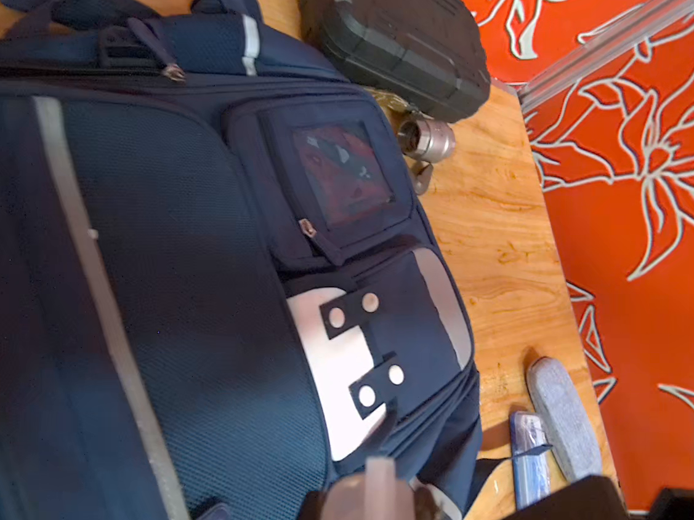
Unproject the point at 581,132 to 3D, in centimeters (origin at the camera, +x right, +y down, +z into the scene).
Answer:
(41.7, -21.1, 72.9)

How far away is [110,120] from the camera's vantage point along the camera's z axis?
218 millimetres

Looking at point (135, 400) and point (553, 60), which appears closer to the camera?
point (135, 400)

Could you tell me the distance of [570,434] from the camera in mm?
493

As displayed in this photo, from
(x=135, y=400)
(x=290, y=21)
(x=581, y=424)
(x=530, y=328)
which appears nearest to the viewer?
(x=135, y=400)

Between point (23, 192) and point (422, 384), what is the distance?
282 millimetres

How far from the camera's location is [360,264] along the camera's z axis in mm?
338

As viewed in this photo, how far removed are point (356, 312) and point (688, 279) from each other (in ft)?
1.905

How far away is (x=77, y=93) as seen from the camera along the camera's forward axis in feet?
0.681

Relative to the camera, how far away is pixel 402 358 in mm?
335

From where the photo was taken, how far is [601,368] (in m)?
0.696

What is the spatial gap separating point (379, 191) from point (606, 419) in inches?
23.93

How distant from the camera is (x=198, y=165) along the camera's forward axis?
0.254 metres

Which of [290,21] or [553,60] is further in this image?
[553,60]

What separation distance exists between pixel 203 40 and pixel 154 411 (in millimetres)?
232

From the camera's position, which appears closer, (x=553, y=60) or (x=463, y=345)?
(x=463, y=345)

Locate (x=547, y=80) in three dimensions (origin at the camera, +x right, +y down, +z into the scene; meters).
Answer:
(0.368, -0.305, 0.756)

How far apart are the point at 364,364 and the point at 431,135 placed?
10.39 inches

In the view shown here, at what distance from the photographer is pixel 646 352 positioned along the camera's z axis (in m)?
0.643

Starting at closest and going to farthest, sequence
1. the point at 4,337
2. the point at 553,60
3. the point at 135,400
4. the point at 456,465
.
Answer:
the point at 4,337
the point at 135,400
the point at 456,465
the point at 553,60

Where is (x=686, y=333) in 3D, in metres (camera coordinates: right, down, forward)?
(0.515, 0.105, 0.604)

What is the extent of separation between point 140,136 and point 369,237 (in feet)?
0.614

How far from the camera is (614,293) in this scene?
0.683m
